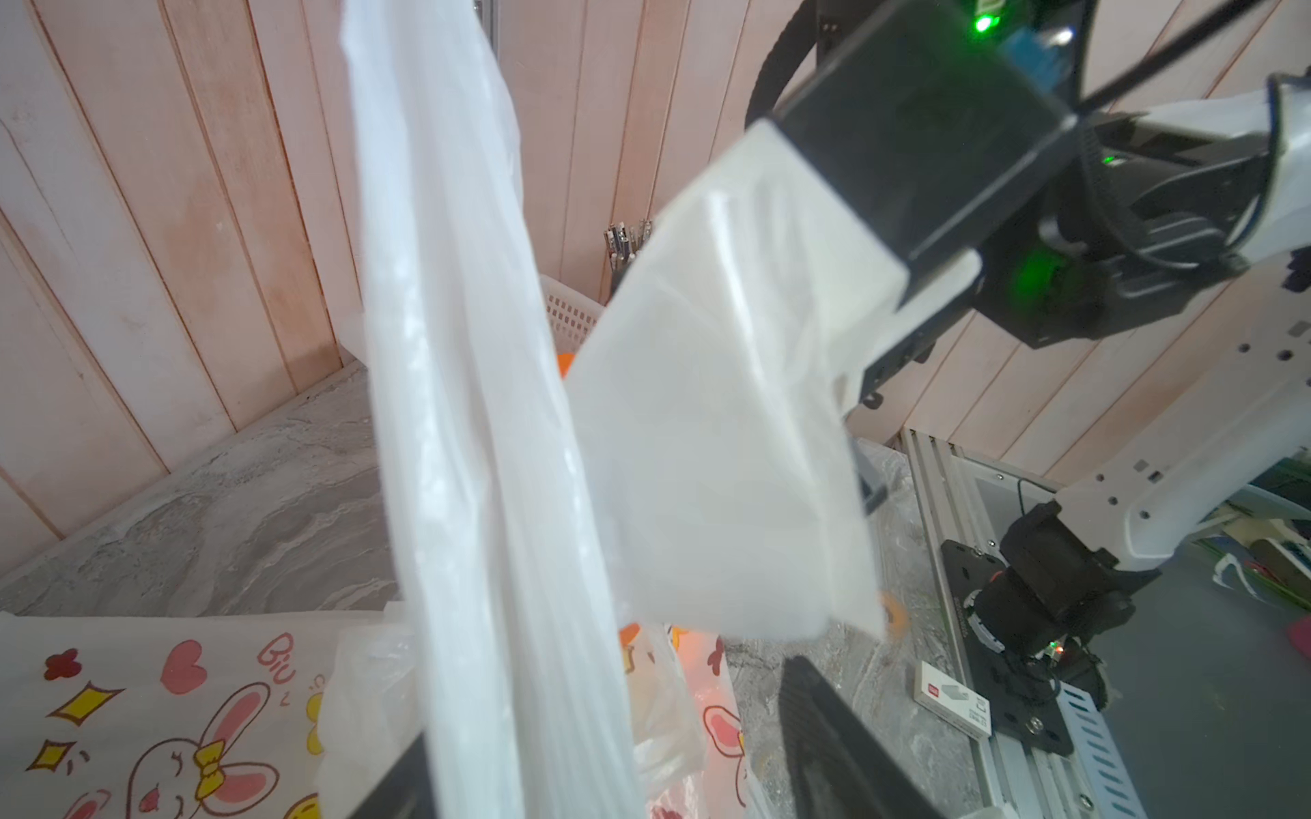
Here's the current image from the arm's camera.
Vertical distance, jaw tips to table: 268 millimeters
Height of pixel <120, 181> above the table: 206 millimeters
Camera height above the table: 365 millimeters
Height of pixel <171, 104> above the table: 248 millimeters
